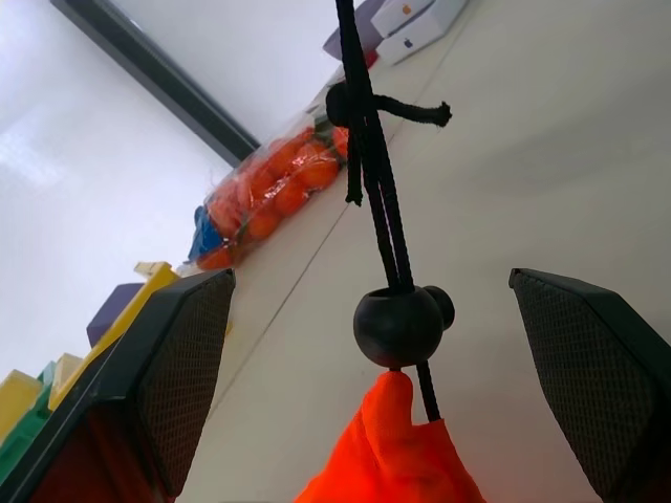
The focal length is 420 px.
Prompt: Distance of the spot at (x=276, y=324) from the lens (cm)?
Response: I'd say 29cm.

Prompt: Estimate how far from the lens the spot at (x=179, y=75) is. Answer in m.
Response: The camera is 0.89m from the spot at (x=179, y=75).

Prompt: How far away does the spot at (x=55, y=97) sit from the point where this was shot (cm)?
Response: I'd say 80cm.

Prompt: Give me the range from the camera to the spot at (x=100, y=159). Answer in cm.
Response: The spot at (x=100, y=159) sits about 83cm away.

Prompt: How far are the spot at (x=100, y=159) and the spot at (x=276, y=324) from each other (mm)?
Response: Roughly 733mm in a straight line.

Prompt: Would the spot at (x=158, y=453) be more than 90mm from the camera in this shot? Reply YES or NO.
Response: NO

